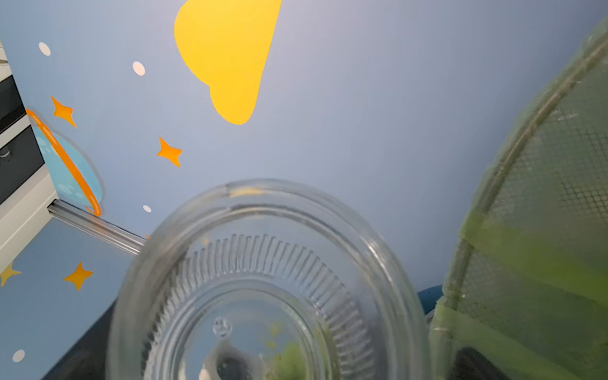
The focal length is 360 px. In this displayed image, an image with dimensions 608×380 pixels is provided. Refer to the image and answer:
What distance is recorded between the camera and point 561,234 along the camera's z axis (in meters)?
0.236

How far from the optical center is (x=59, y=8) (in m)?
0.474

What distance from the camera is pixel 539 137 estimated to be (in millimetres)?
226

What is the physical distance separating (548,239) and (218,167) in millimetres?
472

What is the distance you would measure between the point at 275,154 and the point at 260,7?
0.205 meters

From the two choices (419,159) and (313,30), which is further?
(419,159)

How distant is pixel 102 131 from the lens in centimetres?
61.6

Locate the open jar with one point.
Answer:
(268, 346)

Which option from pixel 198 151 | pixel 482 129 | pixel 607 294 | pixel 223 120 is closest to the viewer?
pixel 607 294

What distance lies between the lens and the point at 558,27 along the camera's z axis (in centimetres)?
36.0

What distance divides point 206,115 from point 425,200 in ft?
1.121

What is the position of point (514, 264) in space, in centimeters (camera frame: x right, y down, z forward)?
(12.7, 4.1, 23.9)

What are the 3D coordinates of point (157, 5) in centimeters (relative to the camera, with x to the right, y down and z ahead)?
(-19.1, -22.3, 43.7)

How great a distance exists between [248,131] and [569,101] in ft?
1.305

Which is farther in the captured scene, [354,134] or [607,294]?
[354,134]

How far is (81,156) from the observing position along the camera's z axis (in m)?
0.682

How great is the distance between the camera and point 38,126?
0.658 m

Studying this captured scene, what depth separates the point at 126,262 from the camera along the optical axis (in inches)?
33.15
